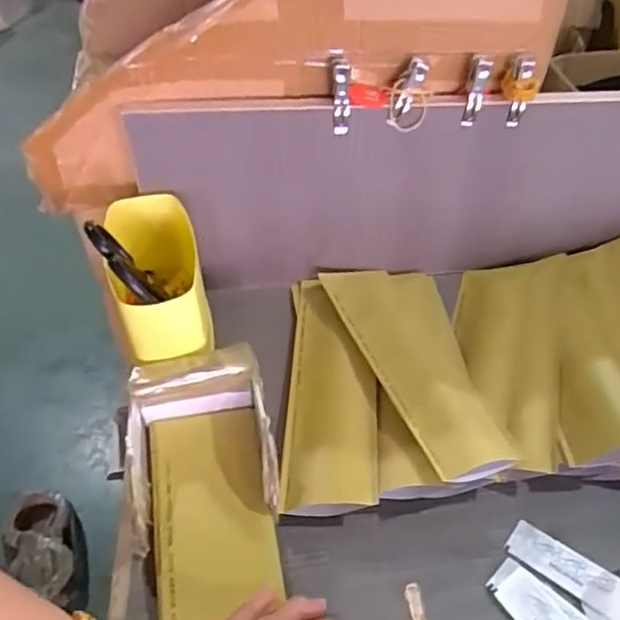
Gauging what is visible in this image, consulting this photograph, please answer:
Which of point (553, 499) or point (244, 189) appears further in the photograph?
point (244, 189)

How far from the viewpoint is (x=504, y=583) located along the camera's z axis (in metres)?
0.411

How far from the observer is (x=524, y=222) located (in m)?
0.624

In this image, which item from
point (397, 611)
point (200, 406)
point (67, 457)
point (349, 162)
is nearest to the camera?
point (397, 611)

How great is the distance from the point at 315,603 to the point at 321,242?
0.347 metres

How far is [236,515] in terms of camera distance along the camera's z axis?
0.447 meters

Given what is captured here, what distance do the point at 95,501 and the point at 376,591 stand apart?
0.969 meters

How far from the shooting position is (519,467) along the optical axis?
1.481ft

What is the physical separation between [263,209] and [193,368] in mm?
182

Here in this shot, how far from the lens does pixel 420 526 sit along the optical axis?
17.66 inches

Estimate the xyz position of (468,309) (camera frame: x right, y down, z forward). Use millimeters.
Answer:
(168, 0, 611)

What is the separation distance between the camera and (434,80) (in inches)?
21.63

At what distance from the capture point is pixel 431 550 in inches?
17.15

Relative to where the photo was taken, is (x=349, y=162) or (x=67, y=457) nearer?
(x=349, y=162)

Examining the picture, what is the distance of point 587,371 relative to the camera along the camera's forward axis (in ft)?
1.641

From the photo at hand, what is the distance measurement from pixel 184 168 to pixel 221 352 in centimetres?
18.3

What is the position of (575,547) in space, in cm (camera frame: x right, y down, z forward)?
(20.4, 18.2, 42.9)

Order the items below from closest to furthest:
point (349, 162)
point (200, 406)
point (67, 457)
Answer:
point (200, 406)
point (349, 162)
point (67, 457)

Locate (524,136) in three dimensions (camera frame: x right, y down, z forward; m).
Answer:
(0.209, -0.168, 0.561)

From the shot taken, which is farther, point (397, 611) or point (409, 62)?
point (409, 62)

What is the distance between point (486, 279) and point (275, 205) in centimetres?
24.6

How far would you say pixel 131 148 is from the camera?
55.8 cm

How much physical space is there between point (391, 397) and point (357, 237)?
19.7cm
